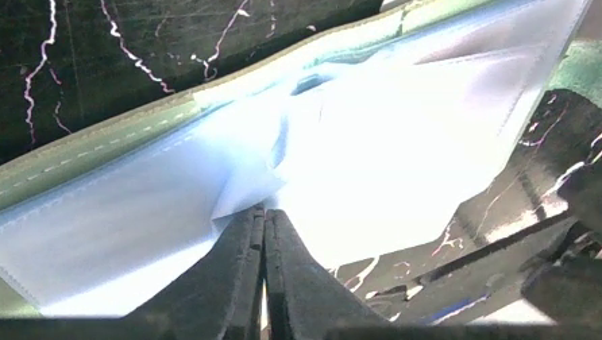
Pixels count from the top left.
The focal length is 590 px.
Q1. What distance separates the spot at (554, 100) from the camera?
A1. Relative to the camera, the spot at (554, 100) sits at a depth of 0.197 meters.

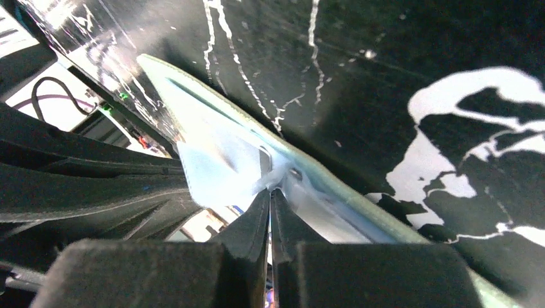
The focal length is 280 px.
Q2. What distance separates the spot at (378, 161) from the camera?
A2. Relative to the camera, the spot at (378, 161) sits at a depth of 0.074 meters.

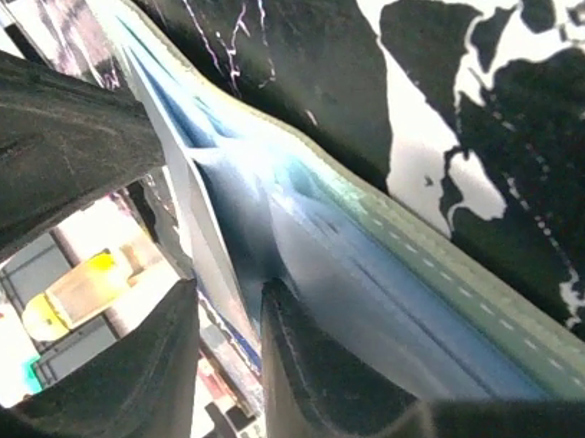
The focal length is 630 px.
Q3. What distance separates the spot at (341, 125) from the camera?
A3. Relative to the camera, the spot at (341, 125) sits at a depth of 0.084 meters.

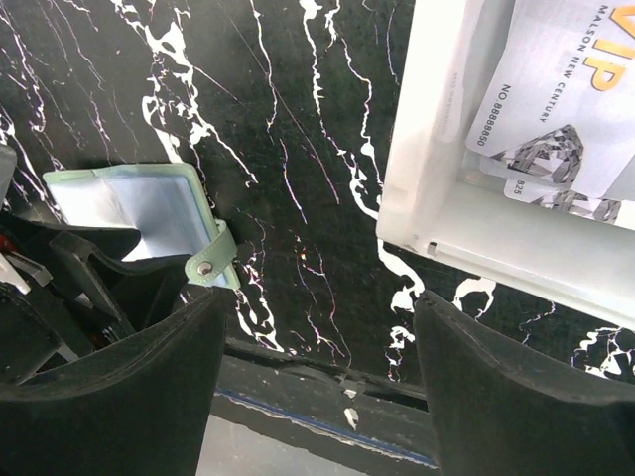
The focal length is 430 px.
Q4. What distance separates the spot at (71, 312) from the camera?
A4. Relative to the camera, the spot at (71, 312) sits at a depth of 0.229 meters.

